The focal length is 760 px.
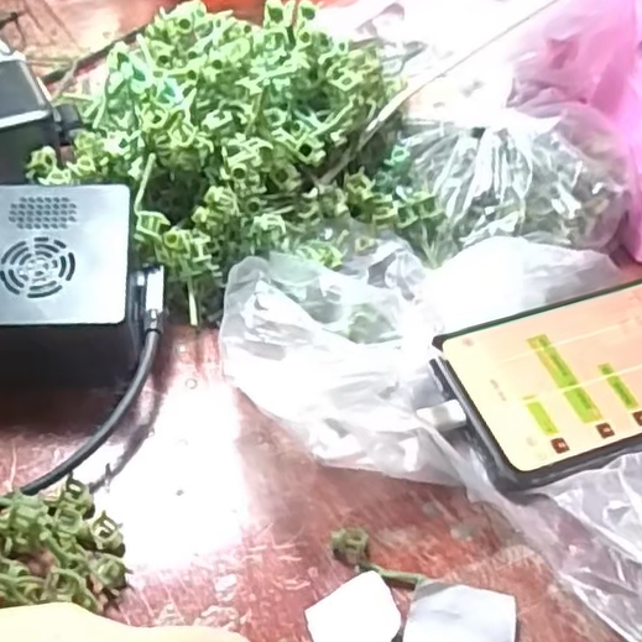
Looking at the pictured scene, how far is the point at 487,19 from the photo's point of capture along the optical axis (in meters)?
0.44

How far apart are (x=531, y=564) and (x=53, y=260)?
222 millimetres

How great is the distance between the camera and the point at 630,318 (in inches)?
14.46

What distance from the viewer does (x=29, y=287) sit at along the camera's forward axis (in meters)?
0.29

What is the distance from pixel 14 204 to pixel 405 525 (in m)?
0.21

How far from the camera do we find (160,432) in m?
0.31

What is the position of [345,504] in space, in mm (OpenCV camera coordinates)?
(9, 74, 299)

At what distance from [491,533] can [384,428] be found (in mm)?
59

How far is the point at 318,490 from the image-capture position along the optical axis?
0.989 ft

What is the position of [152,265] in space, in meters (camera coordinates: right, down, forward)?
(-0.075, -0.023, 0.333)

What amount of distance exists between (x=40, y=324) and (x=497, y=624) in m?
0.20

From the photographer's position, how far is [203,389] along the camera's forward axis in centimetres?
33.0

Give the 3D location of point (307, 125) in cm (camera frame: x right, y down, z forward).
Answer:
(-0.8, -8.4, 34.8)

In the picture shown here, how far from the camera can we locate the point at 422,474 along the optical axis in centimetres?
31.0

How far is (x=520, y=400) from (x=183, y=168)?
0.18 m

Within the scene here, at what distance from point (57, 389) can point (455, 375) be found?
172mm

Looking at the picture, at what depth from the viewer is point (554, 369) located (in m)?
0.34

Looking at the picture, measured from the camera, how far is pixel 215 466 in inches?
11.97
